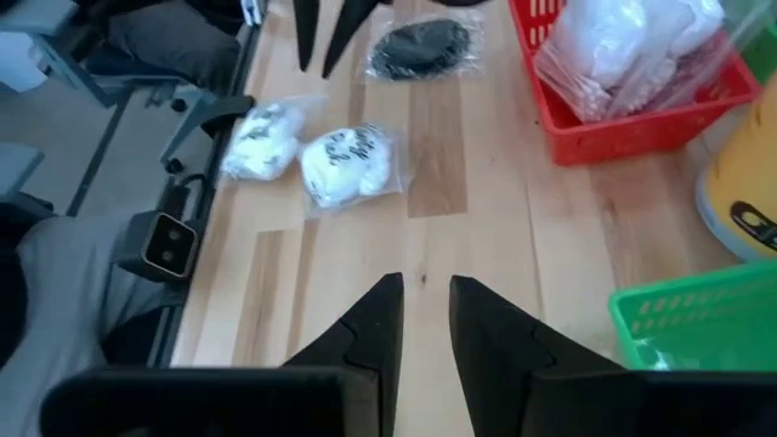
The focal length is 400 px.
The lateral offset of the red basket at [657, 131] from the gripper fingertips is 15.9cm right.
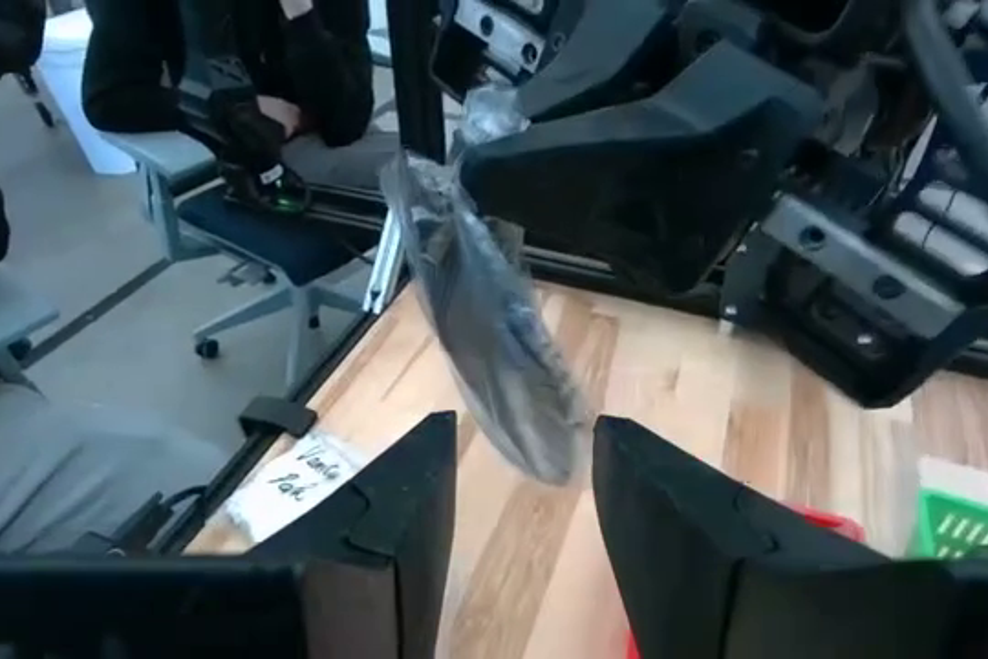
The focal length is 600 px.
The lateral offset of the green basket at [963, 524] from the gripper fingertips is 27.6cm right.
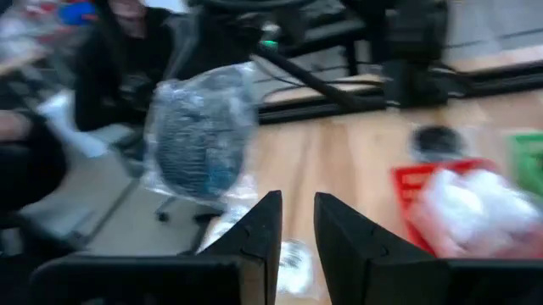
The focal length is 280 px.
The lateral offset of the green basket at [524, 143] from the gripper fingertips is 31.0cm right.
